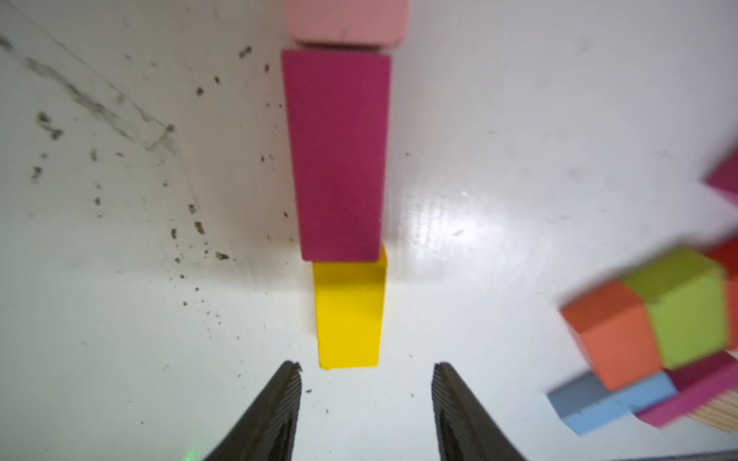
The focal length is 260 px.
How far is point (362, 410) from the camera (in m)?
0.163
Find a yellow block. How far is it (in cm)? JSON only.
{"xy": [348, 315], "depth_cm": 10.6}
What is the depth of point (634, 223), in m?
0.110
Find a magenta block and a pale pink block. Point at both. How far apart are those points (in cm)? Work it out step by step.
Magenta block: pixel (338, 156), depth ≈ 7.7 cm
Pale pink block: pixel (345, 20), depth ≈ 6.1 cm
Offset in the image plane ≈ 2.7 cm
Depth offset = 7.7 - 6.1 = 1.6 cm
Straight-line distance = √(offset in the image plane² + depth offset²) = √(2.7² + 1.6²) = 3.1 cm
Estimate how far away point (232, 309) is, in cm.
12.0
